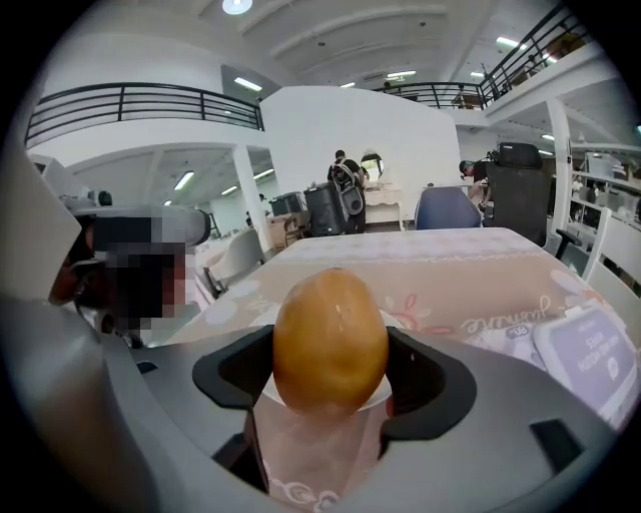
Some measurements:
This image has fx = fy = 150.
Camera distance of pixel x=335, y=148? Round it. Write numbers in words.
Two hundred fifty-five centimetres.
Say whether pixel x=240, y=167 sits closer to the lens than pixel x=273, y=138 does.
Yes.
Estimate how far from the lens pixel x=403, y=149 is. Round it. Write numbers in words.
Two hundred eighteen centimetres.
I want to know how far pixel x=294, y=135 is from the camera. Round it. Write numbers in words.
Two hundred sixty-five centimetres.
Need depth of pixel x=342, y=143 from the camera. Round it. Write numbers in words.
Two hundred forty-seven centimetres.
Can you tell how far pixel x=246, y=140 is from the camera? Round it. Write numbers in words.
Two hundred thirty-eight centimetres.
